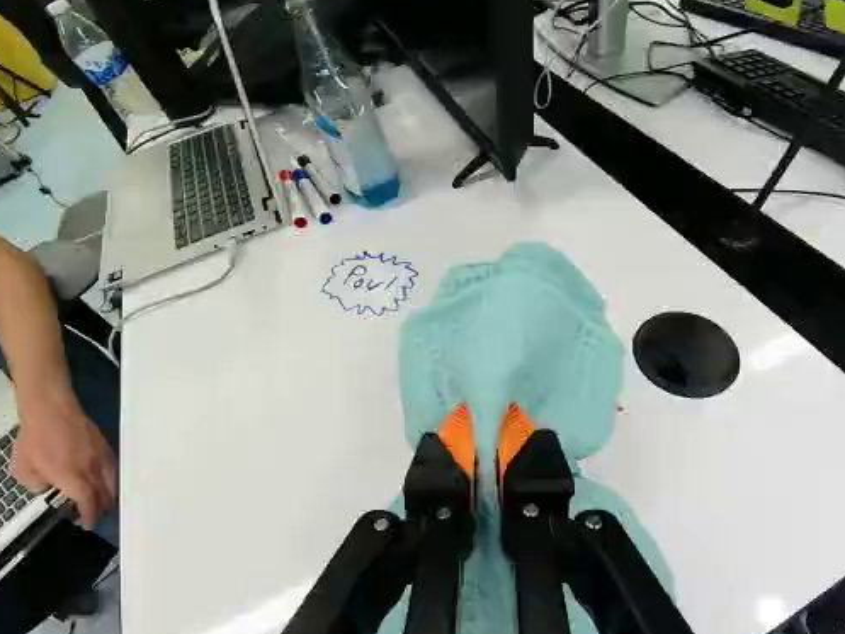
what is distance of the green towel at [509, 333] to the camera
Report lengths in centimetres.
20.2 centimetres

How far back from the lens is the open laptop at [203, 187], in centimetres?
57.2 centimetres

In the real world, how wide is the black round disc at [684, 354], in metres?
0.090 metres

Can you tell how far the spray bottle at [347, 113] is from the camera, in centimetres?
43.4 centimetres

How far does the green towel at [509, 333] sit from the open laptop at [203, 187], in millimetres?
594 millimetres

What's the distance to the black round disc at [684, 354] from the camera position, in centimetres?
36.3 centimetres

